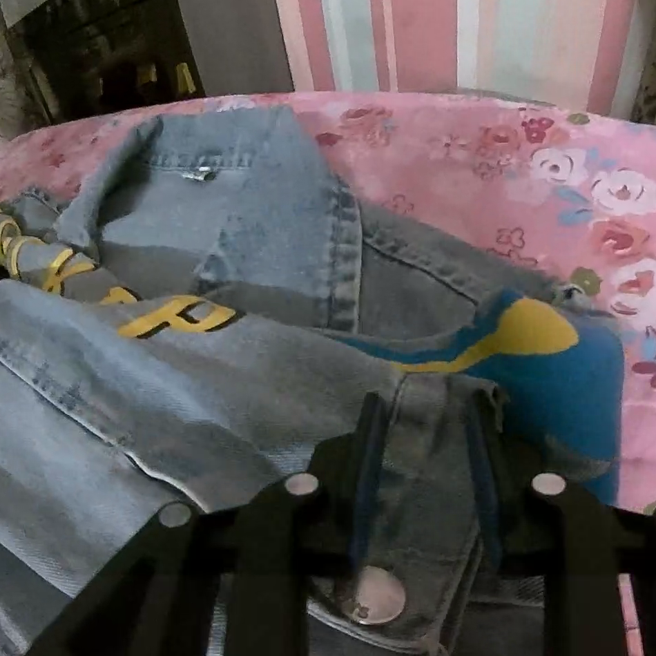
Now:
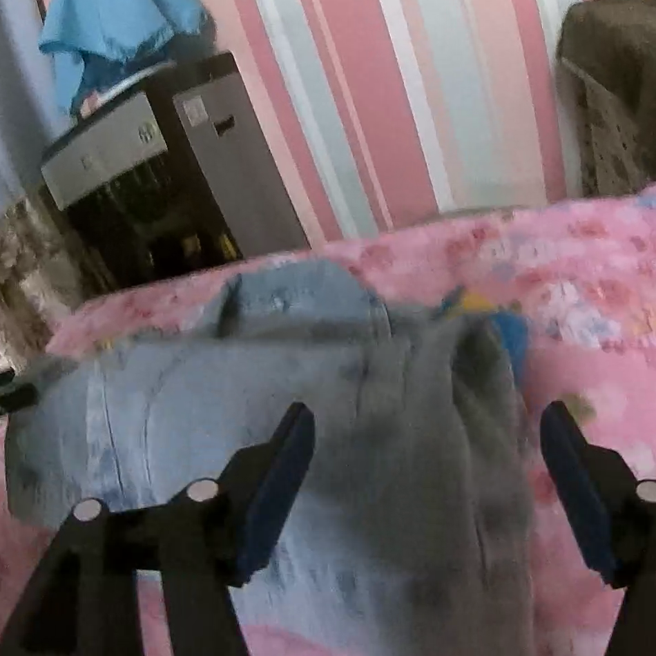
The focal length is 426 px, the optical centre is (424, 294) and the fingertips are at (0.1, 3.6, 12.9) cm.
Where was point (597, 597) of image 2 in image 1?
out of view
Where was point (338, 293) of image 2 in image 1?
[285, 169]
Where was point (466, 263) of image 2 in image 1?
[508, 172]
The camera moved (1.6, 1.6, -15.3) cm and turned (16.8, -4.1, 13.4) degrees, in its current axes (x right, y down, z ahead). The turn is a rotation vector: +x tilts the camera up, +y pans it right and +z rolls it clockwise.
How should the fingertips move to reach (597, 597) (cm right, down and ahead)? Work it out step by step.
In image 1: out of view, so can't triangulate
Estimated depth ≈ 13.8 cm
Right of the camera ≈ 7.5 cm
Down from the camera ≈ 13.1 cm
Offset = (right, down, depth) − fingertips = (7.5, 13.1, 13.8) − (0.1, 3.6, 12.9) = (7.4, 9.5, 0.9) cm
Would the fingertips close on that exact spot? no
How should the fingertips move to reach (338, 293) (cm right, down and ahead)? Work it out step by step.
In image 1: (285, 169)
Lens distortion: too large to triangulate
Estimated depth ≈ 37.7 cm
Right of the camera ≈ -7.8 cm
Down from the camera ≈ -0.1 cm
Offset = (right, down, depth) − fingertips = (-7.8, -0.1, 37.7) − (0.1, 3.6, 12.9) = (-7.9, -3.7, 24.8) cm
Would the fingertips close on that exact spot? no
